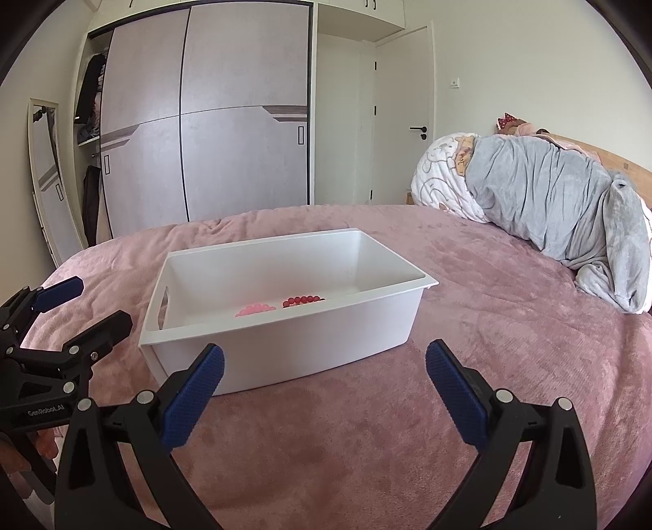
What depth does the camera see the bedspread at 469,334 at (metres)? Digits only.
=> 0.304
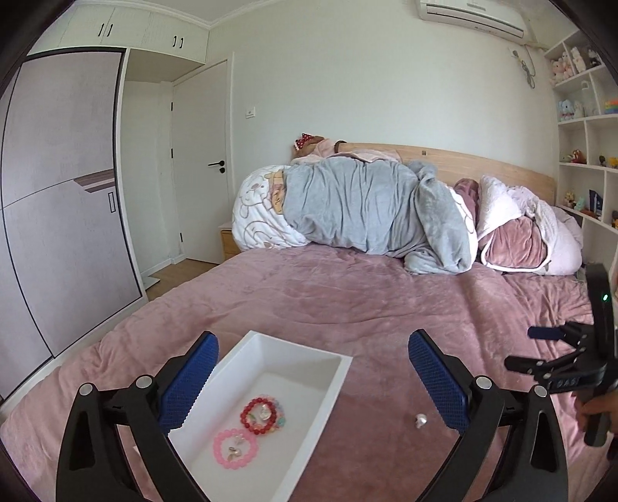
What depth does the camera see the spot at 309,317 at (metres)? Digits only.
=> 0.614
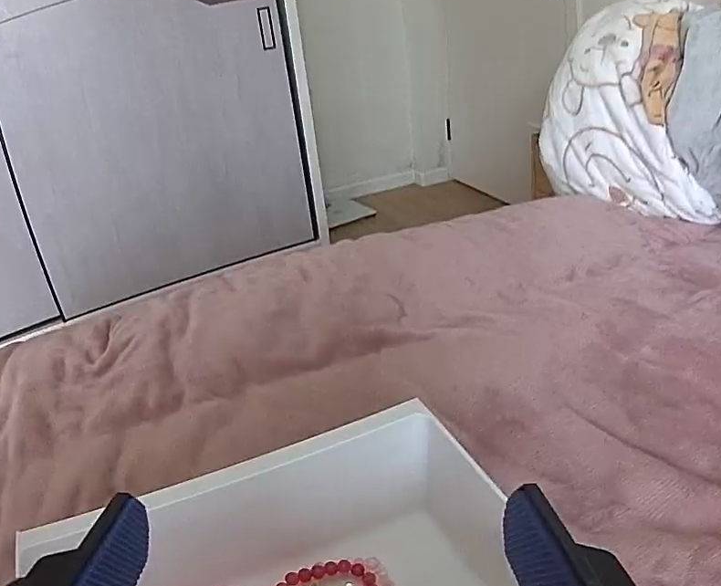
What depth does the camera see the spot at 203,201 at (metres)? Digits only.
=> 1.734
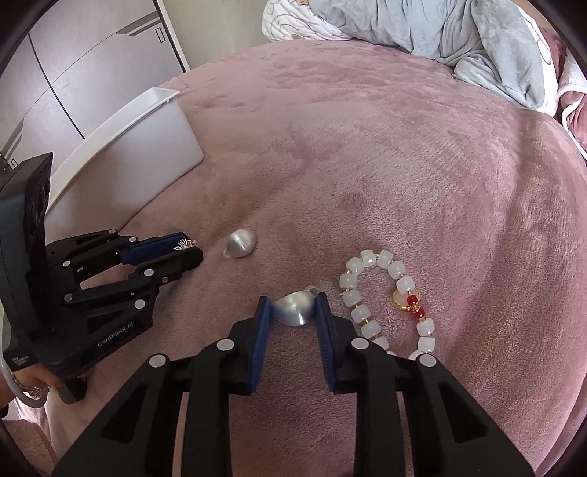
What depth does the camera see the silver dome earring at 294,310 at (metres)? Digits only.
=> 0.114
